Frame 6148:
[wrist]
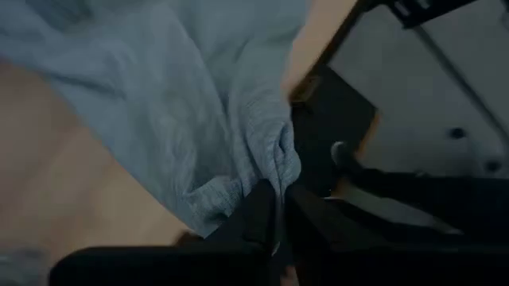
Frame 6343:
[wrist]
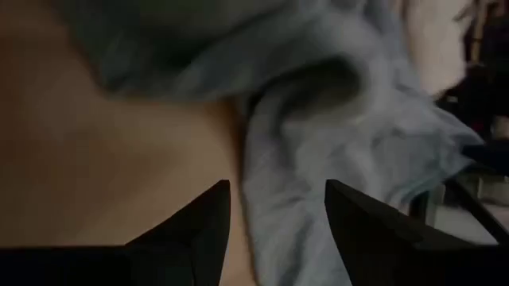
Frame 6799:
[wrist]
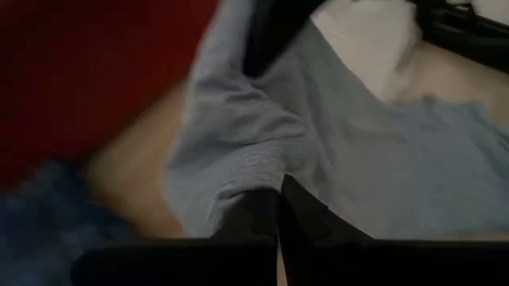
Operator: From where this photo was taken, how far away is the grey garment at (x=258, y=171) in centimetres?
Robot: 10 cm
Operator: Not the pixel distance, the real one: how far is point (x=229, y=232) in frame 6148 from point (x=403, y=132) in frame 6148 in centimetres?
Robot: 166 cm
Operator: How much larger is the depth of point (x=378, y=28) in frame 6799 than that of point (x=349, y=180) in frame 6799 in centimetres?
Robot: 6 cm
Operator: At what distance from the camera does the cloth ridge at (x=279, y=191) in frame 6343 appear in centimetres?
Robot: 18 cm
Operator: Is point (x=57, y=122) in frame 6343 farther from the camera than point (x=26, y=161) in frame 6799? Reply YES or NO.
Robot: NO
